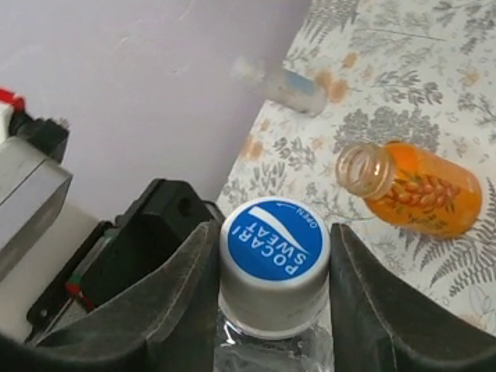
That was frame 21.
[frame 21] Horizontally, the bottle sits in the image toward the right.
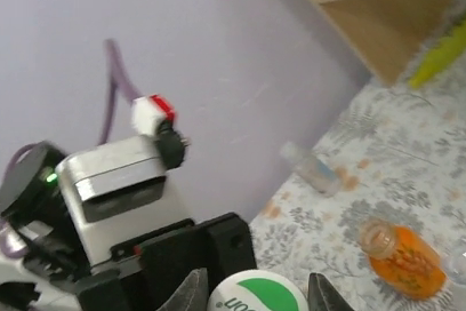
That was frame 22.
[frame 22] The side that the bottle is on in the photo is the right.
